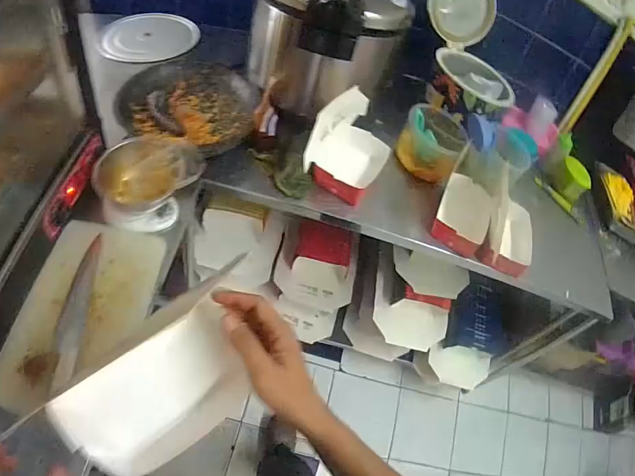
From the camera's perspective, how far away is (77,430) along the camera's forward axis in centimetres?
31.4

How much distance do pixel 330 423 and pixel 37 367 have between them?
0.509 meters

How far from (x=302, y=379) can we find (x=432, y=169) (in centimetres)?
82.9

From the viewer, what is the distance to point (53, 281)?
635 millimetres

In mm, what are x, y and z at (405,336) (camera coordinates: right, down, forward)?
(312, 322, 1384)

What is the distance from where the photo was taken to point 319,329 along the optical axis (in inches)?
60.05

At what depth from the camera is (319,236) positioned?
4.822 feet

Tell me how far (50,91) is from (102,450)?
59.0 centimetres

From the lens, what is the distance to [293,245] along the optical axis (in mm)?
1497

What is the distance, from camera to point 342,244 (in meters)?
1.447

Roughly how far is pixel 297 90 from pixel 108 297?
2.201ft

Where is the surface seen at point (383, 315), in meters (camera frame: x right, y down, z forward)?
(0.220, 0.241, 1.333)

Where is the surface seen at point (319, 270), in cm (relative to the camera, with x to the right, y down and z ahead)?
(0.6, 11.7, 151.0)

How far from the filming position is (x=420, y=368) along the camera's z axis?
1555mm

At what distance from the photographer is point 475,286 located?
1481 millimetres

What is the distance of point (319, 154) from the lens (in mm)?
874
